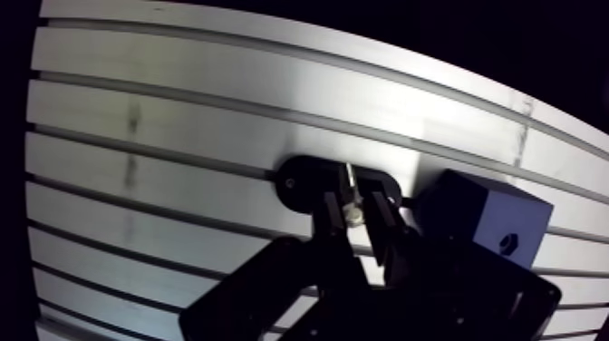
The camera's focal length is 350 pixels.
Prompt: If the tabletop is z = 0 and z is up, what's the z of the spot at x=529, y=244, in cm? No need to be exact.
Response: ~7 centimetres

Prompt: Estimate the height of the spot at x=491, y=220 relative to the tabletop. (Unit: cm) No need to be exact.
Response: ~7 centimetres

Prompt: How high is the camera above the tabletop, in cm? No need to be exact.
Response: ~27 centimetres

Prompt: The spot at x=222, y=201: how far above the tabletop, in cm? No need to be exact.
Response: ~0 centimetres

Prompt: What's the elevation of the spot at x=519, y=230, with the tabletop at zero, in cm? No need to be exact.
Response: ~7 centimetres

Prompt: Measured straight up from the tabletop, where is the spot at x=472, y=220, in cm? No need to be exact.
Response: ~6 centimetres

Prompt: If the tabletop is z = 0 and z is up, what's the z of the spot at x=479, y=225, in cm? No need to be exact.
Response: ~7 centimetres

